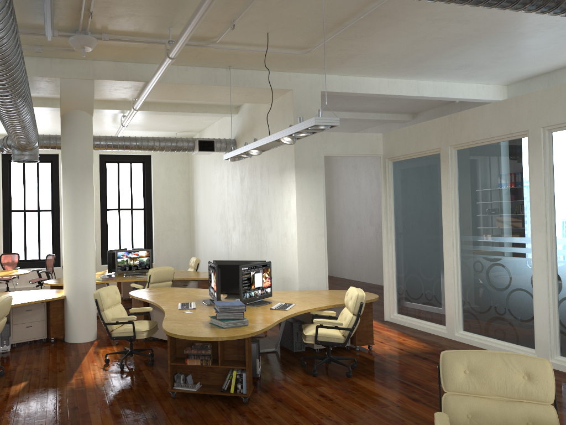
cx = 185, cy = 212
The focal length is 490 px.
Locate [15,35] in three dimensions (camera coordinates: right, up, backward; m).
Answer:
(-1.46, 1.52, -4.22)

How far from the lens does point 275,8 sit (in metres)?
5.94

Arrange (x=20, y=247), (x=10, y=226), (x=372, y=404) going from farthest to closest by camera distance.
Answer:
(x=20, y=247)
(x=10, y=226)
(x=372, y=404)

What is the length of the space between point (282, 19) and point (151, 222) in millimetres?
9489

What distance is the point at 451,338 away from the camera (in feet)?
24.6

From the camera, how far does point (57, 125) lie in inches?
500

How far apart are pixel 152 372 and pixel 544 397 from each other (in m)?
4.23

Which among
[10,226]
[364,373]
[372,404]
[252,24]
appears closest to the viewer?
[372,404]

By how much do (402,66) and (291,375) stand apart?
5.61 m

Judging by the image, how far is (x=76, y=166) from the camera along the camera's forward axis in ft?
25.7

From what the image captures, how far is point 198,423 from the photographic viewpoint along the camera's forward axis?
180 inches

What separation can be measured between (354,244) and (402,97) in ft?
21.2

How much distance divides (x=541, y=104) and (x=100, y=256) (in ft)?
36.7

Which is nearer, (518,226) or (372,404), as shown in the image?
(372,404)

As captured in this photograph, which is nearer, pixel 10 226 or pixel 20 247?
pixel 10 226

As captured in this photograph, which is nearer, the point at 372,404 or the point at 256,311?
the point at 372,404

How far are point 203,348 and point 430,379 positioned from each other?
2744mm

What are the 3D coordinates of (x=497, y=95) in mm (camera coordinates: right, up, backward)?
(6166, 2305, -9667)

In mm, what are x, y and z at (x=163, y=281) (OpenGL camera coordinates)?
(-425, -1356, -9583)

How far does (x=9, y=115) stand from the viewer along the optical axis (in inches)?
255

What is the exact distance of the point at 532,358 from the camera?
300 centimetres

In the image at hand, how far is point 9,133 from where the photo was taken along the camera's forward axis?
8.01 metres

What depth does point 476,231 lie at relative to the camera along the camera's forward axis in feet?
23.3
